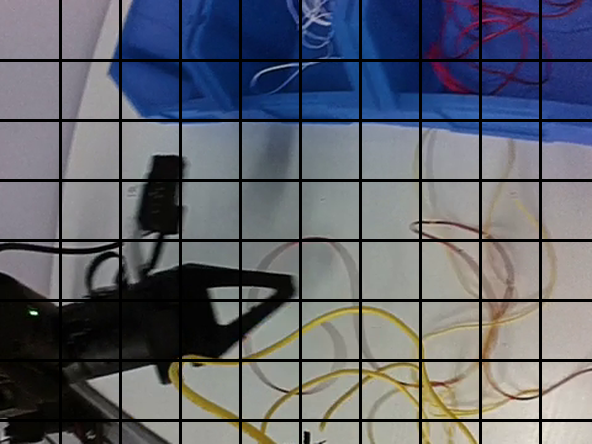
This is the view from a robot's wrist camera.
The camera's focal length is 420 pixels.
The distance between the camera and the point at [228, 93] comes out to 35.1 cm.
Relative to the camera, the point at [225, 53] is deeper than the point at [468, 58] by 4.8 cm.
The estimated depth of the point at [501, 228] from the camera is 26.7 cm.
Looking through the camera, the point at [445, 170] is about 29.8 cm away.
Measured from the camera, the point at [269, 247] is 38.8 cm away.
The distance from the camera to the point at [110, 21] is 71.7 cm.
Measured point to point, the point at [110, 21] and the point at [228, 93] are 55.4 cm apart.
